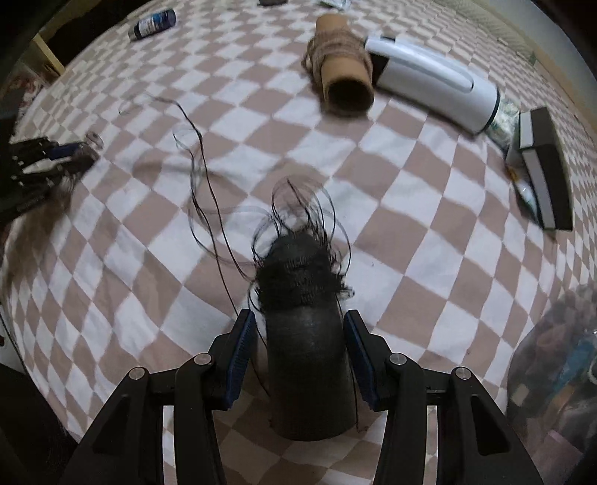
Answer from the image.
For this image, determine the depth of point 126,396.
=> 4.9 cm
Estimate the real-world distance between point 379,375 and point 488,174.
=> 21.5 cm
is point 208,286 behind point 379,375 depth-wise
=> yes
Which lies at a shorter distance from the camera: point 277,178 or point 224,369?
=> point 224,369
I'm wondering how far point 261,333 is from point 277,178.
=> 10.2 cm
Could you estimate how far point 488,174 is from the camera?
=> 15.8 cm
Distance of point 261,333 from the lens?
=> 13.0 cm
